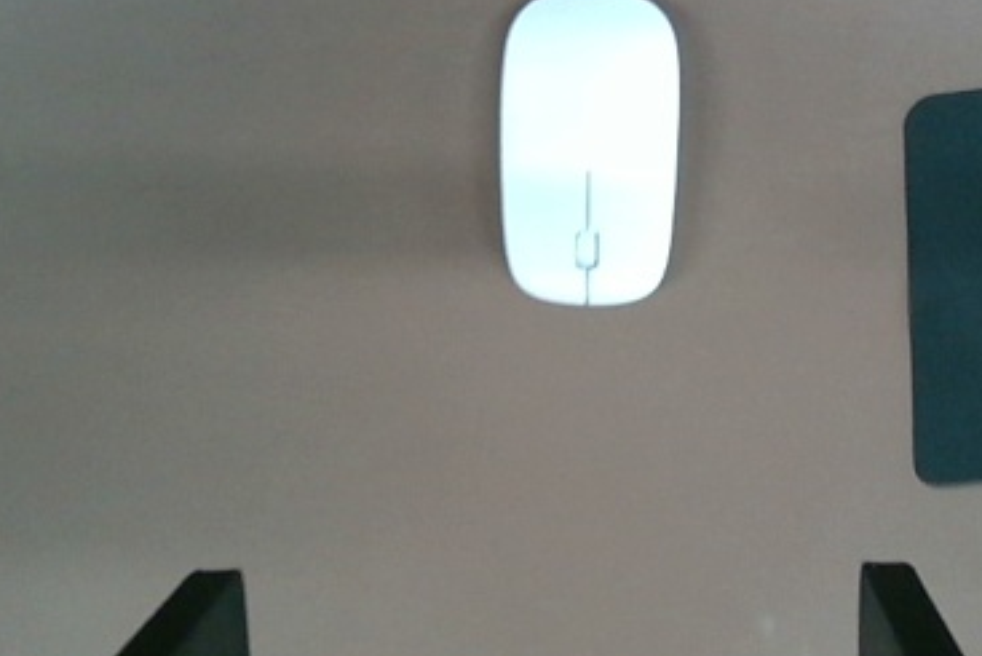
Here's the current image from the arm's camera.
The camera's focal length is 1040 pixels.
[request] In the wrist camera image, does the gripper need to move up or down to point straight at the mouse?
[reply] Should be up.
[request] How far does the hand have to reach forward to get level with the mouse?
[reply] The mouse: 0.190m.
